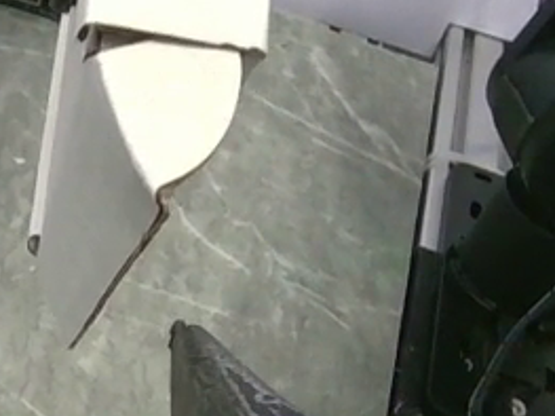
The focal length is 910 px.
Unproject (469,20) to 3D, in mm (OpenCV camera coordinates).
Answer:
(138, -141, 737)

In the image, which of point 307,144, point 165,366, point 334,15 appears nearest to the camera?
point 165,366

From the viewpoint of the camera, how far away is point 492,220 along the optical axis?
18.55 inches

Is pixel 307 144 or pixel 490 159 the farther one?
pixel 490 159

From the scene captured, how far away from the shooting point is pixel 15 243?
428 mm

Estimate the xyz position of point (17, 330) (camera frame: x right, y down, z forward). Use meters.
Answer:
(-0.114, 0.054, 0.389)

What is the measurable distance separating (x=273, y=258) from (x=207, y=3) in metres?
0.35

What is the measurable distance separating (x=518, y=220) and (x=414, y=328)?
0.227 feet

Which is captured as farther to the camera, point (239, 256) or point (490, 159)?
point (490, 159)

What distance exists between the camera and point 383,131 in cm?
60.3

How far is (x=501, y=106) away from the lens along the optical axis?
0.44 meters

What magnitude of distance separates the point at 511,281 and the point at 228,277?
133 mm

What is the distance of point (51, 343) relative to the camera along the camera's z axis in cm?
39.2

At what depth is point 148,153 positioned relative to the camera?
123 millimetres

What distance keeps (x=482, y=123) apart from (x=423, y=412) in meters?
0.27

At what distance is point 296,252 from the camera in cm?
48.8

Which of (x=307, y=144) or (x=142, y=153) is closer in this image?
(x=142, y=153)

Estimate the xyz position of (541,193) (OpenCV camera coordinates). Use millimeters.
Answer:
(107, -6, 420)

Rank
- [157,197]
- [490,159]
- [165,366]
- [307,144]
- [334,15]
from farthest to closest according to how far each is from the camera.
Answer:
1. [334,15]
2. [490,159]
3. [307,144]
4. [165,366]
5. [157,197]

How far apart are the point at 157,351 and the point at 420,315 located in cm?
13.9

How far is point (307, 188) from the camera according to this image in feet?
1.75

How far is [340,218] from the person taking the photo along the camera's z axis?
0.52 m

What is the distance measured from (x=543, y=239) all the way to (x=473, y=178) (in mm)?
126
